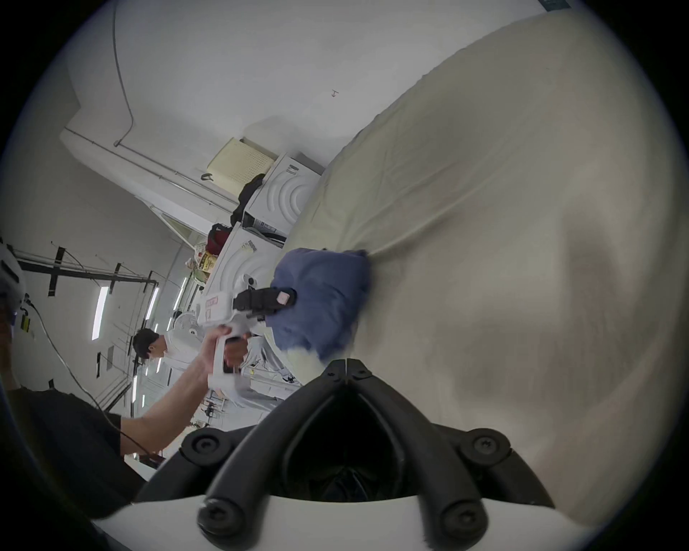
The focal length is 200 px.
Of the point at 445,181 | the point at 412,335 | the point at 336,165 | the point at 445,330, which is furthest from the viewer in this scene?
the point at 336,165

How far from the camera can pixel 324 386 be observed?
8.1 centimetres

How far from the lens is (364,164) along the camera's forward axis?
1.722 feet

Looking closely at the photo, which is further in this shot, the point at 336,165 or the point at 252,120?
the point at 252,120

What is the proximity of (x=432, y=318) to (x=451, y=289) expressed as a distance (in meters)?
0.029

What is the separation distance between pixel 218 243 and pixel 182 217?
1568 millimetres

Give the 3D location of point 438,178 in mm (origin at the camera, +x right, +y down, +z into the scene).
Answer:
(117, -122, 218)

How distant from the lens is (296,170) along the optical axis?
53.11 inches

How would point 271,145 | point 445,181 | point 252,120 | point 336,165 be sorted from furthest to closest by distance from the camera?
point 271,145 > point 252,120 > point 336,165 > point 445,181

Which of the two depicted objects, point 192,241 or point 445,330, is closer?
point 445,330

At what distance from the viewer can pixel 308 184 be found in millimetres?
1386

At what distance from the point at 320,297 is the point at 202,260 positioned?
1194 millimetres

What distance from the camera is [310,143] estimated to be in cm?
129.9

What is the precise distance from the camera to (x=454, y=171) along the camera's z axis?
0.641 feet

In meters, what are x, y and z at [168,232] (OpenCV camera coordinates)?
(-7.137, -1.761, 6.086)

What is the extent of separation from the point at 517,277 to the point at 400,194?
0.215 m

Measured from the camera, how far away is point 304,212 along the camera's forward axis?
1.025 metres

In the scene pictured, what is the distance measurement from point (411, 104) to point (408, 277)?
1.995 feet

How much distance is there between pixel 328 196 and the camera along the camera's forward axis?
2.374 ft

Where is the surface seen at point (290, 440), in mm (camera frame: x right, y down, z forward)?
(-17, 51, 49)

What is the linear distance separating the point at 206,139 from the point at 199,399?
89.23 inches

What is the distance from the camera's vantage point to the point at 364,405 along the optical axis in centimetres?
7.3
